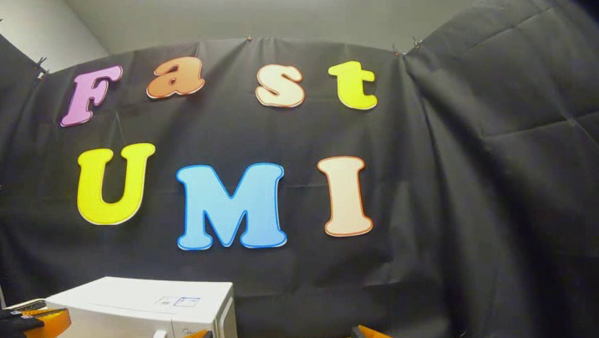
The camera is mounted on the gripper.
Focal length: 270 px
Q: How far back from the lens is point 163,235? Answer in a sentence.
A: It's roughly 73.6cm from the lens.
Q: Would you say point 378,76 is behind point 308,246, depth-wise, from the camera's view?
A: yep
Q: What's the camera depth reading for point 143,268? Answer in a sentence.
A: It's about 68.7cm away.
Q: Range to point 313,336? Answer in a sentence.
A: The camera is 69.0cm from point 313,336.
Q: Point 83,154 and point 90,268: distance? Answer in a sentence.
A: It's about 47.7cm.
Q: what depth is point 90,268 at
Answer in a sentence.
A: That's 64.1cm.
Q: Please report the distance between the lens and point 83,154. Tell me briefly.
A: Looks like 76.3cm.
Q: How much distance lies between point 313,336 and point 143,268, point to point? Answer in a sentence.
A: It comes to 61.0cm.
